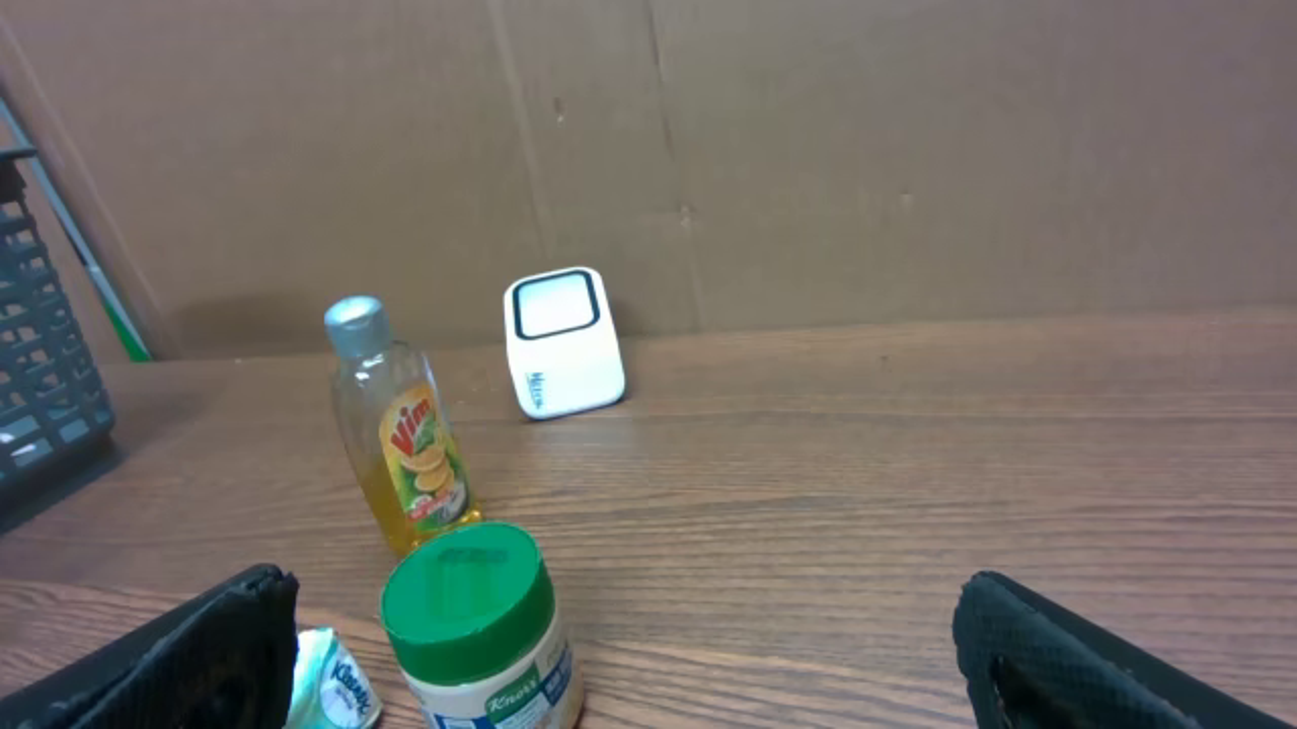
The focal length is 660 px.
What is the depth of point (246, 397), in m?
0.717
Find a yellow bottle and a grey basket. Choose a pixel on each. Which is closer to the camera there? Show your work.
Yellow bottle: pixel (394, 428), depth ≈ 36.8 cm
Grey basket: pixel (55, 414), depth ≈ 55.9 cm
Comparison: 36.8 < 55.9
Closer to the camera: yellow bottle
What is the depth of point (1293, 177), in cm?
46.2
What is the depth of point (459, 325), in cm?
74.3
